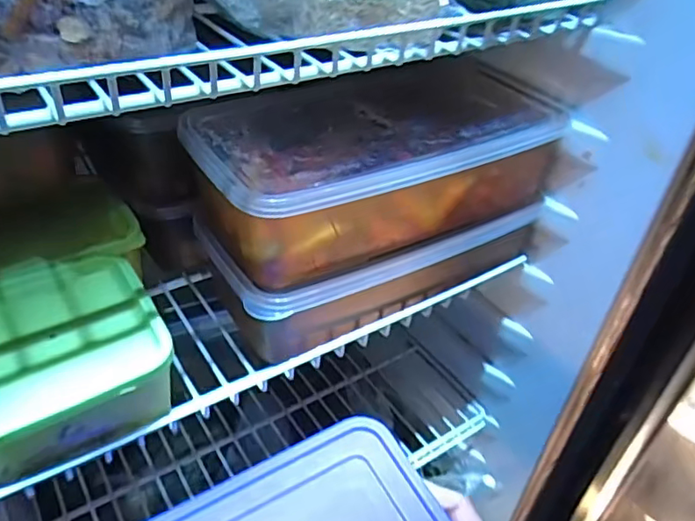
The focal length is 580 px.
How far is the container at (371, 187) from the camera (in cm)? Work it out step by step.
Edge pixels: (199, 202), (567, 124)
Actual span: about 26.4 cm
Span in the image = sqrt((567 - 199)^2 + (202 - 124)^2) = 376 px
Distance from the camera = focal length * actual span / span in the image = 580 * 26.4 / 376 = 40.7 cm
